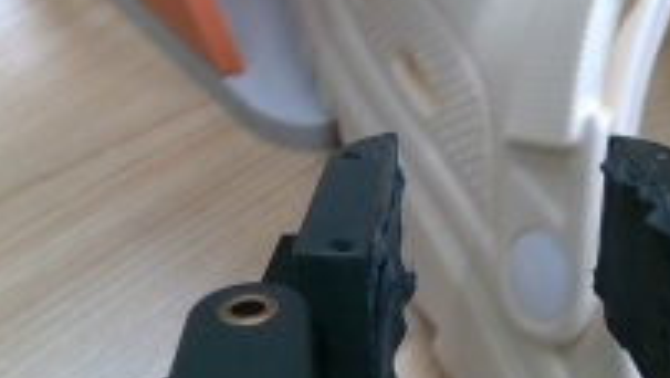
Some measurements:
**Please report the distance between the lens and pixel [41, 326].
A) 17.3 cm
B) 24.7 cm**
A)

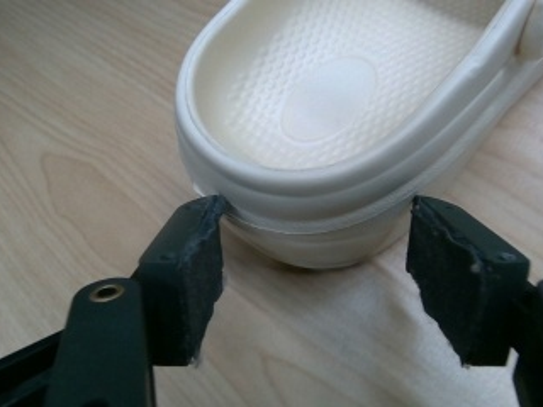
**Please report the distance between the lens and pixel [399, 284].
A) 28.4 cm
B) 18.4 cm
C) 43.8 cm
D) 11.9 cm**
D)

